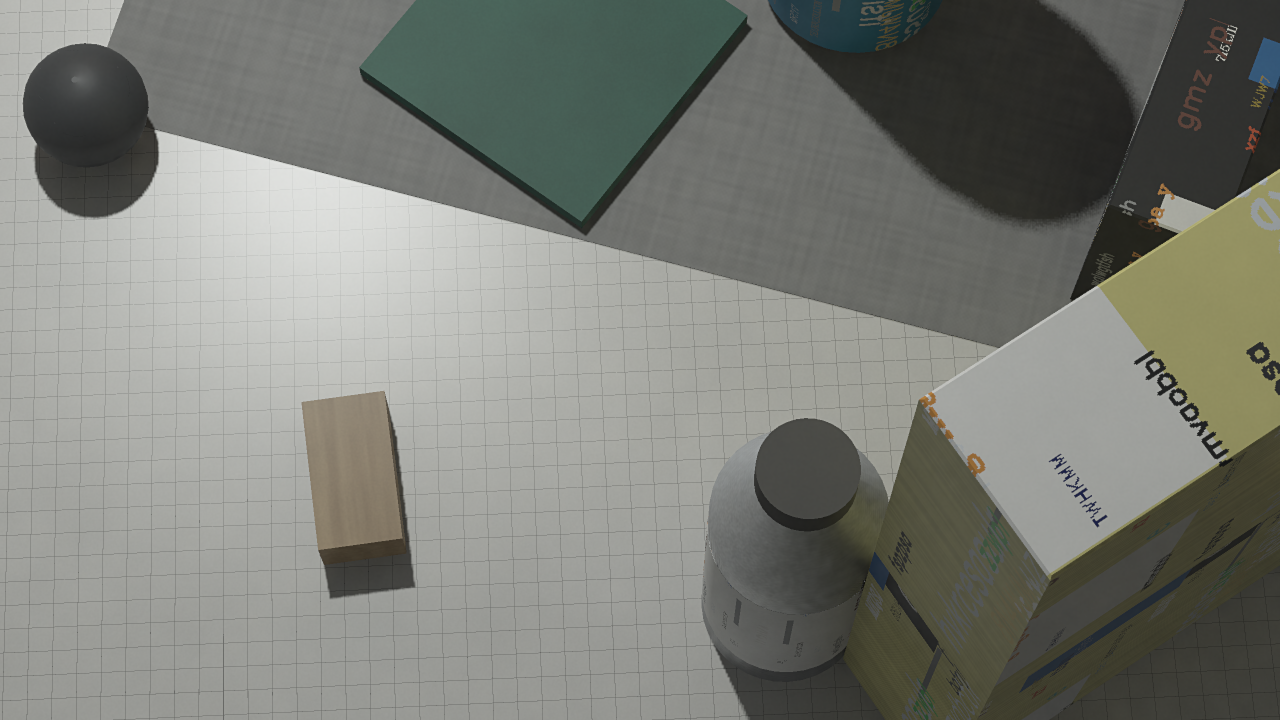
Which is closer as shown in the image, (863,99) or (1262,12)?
(1262,12)

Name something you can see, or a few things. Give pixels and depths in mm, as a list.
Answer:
- ball (85, 105): 994 mm
- bottle (790, 549): 853 mm

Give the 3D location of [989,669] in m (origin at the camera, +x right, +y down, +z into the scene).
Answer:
(0.095, 0.084, 0.800)

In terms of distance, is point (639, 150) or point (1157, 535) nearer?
point (1157, 535)

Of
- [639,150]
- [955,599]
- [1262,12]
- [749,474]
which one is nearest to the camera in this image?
[955,599]

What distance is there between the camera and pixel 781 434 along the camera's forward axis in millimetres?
837

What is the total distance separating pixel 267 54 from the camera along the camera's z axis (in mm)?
1045

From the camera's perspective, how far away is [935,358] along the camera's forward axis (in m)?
1.009

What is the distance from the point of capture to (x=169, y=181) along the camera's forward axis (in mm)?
1029

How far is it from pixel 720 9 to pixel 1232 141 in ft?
0.654

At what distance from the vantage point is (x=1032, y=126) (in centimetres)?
103.6

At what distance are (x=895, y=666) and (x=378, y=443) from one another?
0.634 feet

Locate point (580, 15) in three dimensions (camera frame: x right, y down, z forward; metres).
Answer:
(-0.021, -0.122, 1.043)

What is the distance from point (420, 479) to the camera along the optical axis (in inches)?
39.14

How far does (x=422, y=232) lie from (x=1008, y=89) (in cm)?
21.4

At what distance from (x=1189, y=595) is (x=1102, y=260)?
12.9 centimetres

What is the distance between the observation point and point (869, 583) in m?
0.874

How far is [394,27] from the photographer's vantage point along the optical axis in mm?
1041
